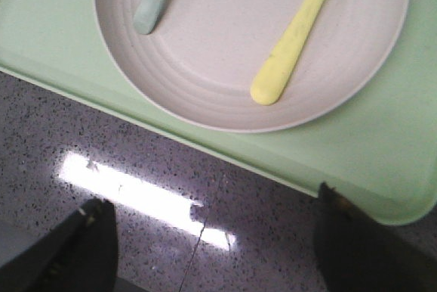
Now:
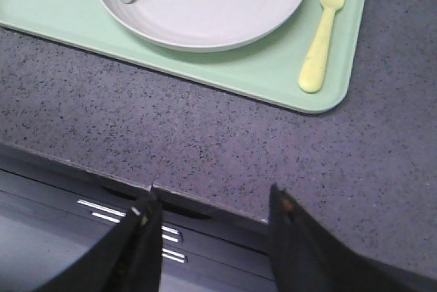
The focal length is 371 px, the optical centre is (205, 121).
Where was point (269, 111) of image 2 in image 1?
hidden
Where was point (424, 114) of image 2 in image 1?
out of view
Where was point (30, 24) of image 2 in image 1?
[29, 62]
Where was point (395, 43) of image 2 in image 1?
out of view
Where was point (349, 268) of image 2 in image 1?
on the gripper
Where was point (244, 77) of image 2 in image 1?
[298, 155]
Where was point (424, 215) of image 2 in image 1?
out of view
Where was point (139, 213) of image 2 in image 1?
on the gripper
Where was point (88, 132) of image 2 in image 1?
hidden
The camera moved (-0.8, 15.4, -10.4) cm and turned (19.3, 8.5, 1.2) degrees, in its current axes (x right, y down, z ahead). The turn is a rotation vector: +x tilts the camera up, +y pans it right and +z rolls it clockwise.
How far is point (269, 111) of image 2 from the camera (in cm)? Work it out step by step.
Same point in image 1: hidden, so can't triangulate
Depth ≈ 34.3 cm
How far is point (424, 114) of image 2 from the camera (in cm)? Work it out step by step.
Same point in image 1: out of view, so can't triangulate
Depth ≈ 34.3 cm
